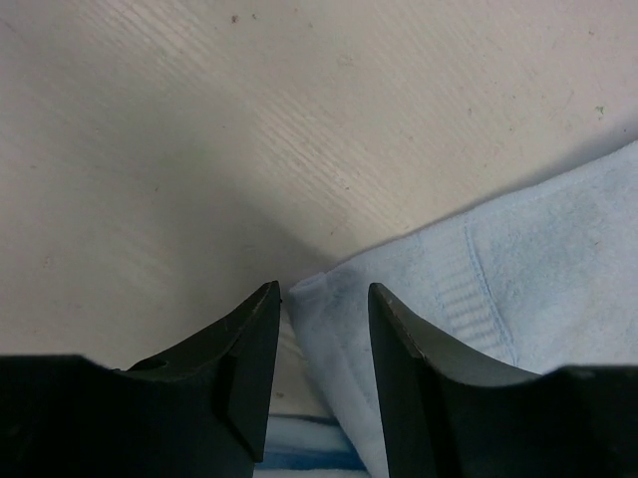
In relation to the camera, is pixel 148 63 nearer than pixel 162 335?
Yes

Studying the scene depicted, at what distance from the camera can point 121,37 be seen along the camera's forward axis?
12.1 centimetres

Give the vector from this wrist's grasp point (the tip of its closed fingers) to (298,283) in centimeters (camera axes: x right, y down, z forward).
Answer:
(-1.0, -0.3, 0.7)

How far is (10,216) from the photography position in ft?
0.412

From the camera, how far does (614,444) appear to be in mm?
30

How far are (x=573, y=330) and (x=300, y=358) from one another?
14.5 cm

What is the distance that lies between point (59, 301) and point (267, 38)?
11.6 cm

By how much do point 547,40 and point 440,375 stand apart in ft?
0.523

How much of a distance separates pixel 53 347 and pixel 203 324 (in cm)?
5.2

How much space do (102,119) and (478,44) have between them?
13.9 cm

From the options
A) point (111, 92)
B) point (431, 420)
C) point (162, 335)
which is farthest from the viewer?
point (162, 335)

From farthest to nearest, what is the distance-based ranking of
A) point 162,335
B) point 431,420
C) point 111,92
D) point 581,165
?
1. point 581,165
2. point 162,335
3. point 111,92
4. point 431,420

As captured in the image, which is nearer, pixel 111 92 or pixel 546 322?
pixel 111 92

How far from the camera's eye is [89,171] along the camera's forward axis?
0.128m

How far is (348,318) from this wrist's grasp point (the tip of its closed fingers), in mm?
24

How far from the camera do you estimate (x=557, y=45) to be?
160mm

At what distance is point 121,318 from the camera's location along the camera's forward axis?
5.61 inches

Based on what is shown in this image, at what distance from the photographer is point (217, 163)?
138 millimetres

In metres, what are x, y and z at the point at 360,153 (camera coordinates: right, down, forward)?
(0.013, -0.035, 0.150)

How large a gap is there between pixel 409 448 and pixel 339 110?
11.3 centimetres

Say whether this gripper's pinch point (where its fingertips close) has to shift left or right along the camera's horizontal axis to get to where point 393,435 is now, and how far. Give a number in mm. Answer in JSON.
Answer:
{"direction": "right", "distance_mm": 18}

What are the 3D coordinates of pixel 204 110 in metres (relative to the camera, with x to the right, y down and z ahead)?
(-0.042, -0.046, 0.133)

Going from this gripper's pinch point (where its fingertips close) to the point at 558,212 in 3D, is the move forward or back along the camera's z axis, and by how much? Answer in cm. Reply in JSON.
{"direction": "forward", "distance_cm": 3.1}

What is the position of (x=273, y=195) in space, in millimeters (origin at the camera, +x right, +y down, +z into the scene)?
(-20, -18, 146)

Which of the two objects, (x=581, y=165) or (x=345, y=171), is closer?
(x=345, y=171)

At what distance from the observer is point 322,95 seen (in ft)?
0.463

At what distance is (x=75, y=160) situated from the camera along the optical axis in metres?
0.126
